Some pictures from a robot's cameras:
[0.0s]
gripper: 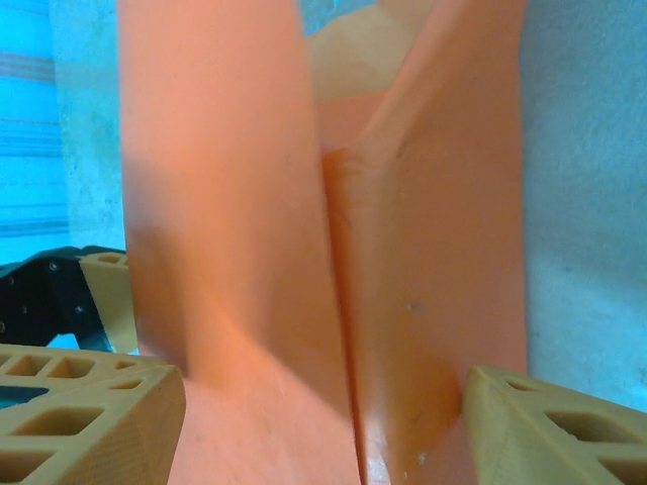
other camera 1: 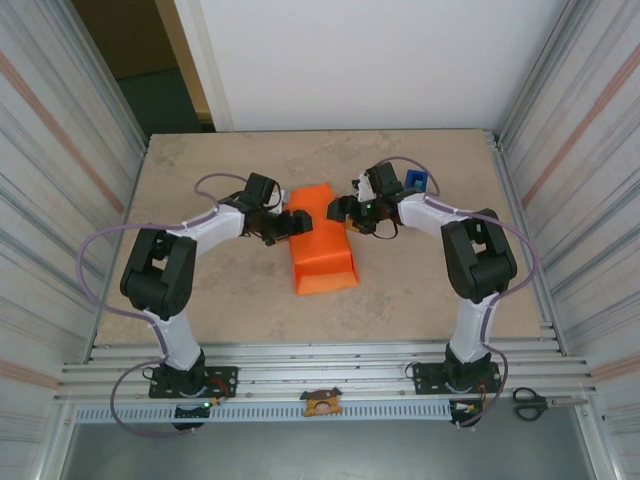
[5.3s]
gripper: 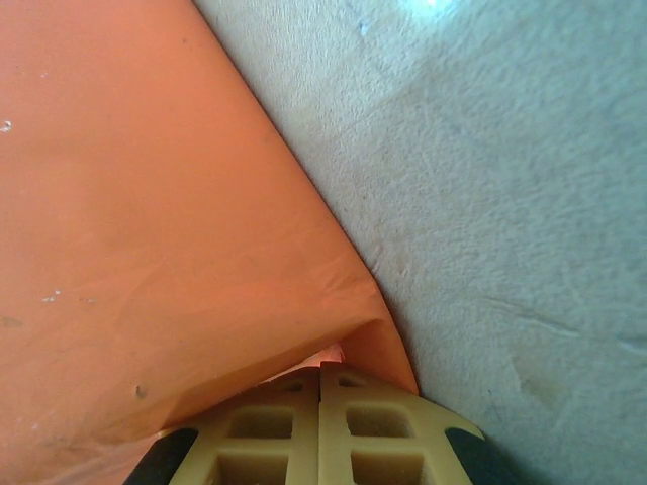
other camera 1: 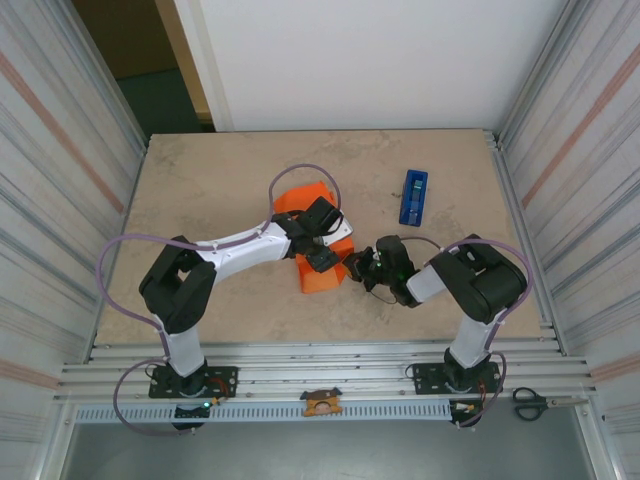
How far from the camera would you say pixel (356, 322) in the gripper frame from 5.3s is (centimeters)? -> 6.7 centimetres
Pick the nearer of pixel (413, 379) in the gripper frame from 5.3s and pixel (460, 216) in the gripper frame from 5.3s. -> pixel (460, 216) in the gripper frame from 5.3s
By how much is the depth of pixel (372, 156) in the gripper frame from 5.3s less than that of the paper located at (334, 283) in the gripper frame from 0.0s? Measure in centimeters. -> 2.7 centimetres
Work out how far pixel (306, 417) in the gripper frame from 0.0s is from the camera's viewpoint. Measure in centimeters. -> 9.7 centimetres
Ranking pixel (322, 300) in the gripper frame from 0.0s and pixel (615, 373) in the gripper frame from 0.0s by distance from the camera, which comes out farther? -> pixel (615, 373) in the gripper frame from 0.0s
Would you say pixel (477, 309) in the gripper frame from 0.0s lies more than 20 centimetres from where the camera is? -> no
